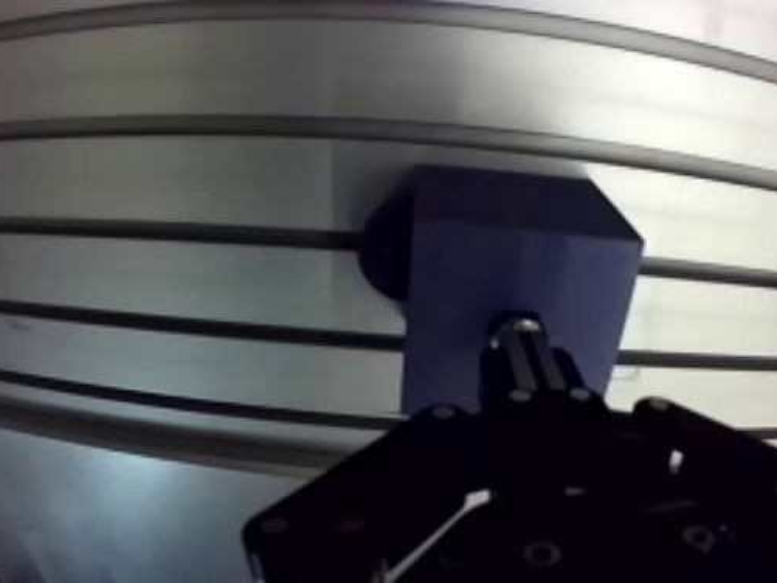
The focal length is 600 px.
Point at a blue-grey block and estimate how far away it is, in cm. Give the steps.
Location: (528, 244)
Opposite edges: (410, 289), (630, 293)
Span in pixels = √((630 − 410)² + (293 − 289)²) = 220 px
Actual span ≈ 7.2 cm
Distance = focal length × actual span / span in pixels = 600 × 7.2 / 220 = 19.6 cm
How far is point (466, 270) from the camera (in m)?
0.19
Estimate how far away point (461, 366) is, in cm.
20.1
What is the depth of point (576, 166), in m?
0.24
